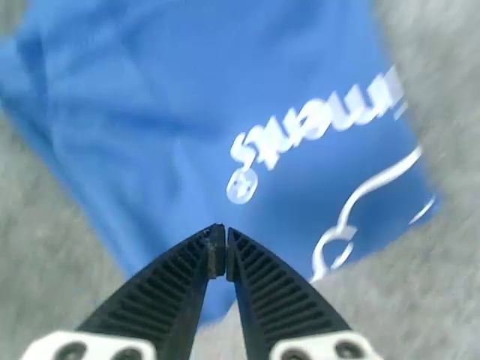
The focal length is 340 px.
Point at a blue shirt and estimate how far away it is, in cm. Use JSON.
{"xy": [187, 112], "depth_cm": 15.6}
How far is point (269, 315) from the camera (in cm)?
8.6
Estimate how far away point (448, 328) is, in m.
0.206
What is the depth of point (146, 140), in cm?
16.1
